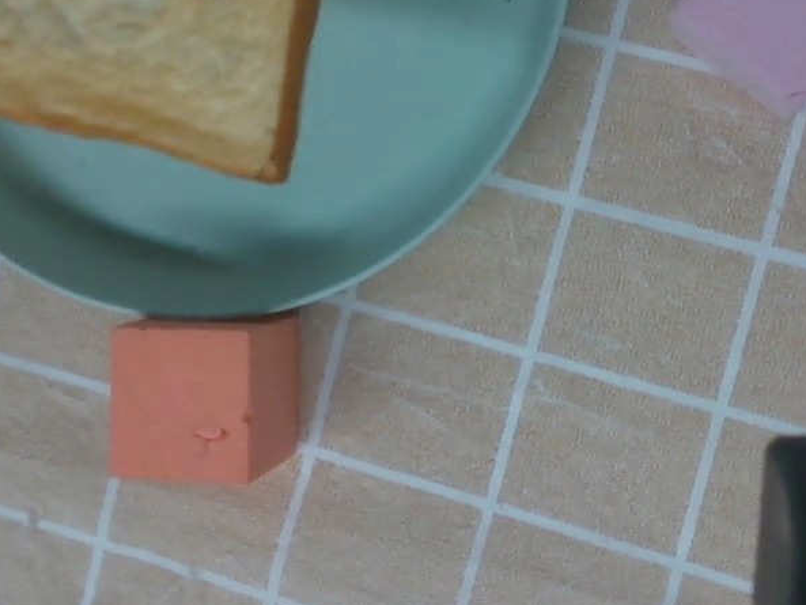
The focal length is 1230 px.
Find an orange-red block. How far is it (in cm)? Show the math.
Pixel: (204, 375)
Edge pixels: (110, 399), (298, 399)
Apparent size = 298 − 110 = 188 px
True size ≈ 4.5 cm
Distance from the camera = focal length × true size / apparent size = 1230 × 4.5 / 188 = 29.4 cm
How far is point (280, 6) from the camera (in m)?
0.23
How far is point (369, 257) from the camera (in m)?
0.30
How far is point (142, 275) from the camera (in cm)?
31.2
